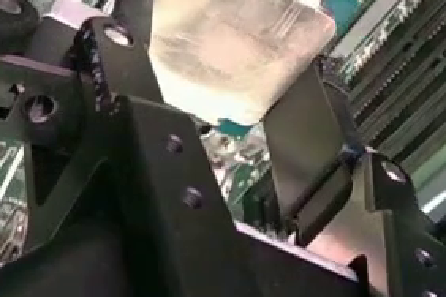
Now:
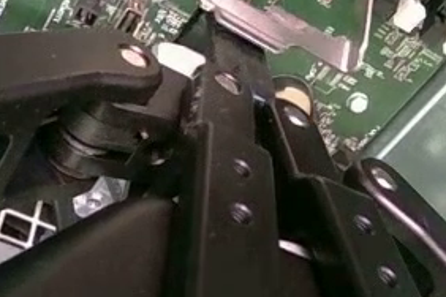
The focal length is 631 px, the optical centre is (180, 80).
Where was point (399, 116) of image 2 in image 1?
out of view
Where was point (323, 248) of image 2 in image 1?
on the gripper
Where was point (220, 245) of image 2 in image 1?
on the gripper
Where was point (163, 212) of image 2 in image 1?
on the gripper
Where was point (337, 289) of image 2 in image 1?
on the gripper
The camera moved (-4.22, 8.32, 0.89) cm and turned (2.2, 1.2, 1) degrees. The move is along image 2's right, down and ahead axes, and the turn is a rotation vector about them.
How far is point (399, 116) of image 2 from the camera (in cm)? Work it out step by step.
Same point in image 1: out of view, so can't triangulate
Depth ≈ 22.9 cm
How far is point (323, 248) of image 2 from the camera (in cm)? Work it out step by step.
Same point in image 1: it moves with the camera, so can't triangulate
Depth ≈ 9.1 cm
